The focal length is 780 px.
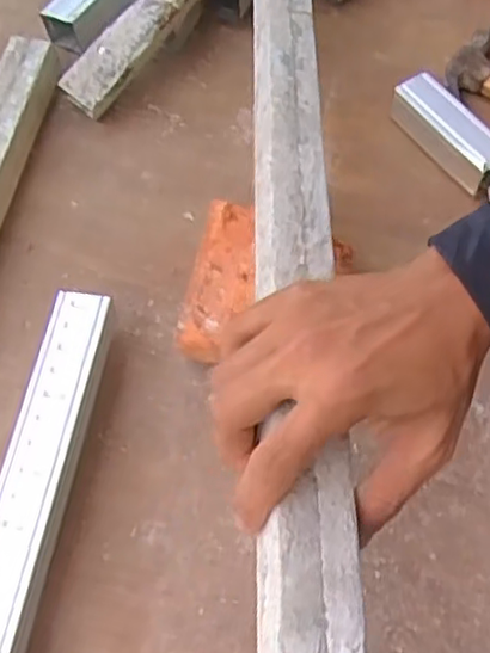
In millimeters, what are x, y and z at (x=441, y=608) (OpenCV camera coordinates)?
(121, 172, 488)

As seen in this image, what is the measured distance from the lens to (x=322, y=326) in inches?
13.49

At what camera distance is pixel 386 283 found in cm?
36.7

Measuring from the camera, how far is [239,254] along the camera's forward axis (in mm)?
542

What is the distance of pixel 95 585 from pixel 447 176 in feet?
1.30

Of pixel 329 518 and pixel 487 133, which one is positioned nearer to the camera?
pixel 329 518

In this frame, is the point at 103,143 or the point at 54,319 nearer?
the point at 54,319

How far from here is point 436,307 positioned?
0.34 meters

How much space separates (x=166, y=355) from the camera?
56.5cm

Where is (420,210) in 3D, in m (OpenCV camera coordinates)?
(0.138, -0.091, 0.601)

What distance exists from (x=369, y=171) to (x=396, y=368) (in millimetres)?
334

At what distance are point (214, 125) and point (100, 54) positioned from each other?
0.357 feet

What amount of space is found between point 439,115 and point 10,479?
413 millimetres

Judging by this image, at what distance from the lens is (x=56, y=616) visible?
0.49m

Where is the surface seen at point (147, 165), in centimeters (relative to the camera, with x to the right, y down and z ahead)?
(-8.0, -13.3, 63.9)

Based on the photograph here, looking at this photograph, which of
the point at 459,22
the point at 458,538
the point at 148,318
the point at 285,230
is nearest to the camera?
the point at 285,230

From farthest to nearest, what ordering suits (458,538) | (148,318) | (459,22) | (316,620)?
(459,22) > (148,318) > (458,538) > (316,620)

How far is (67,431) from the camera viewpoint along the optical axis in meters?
0.49

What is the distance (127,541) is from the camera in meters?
0.51

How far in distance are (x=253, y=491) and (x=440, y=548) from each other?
0.731ft

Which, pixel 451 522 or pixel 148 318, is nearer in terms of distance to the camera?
pixel 451 522

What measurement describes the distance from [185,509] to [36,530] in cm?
9.5

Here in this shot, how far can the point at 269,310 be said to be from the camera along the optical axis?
37.9 cm
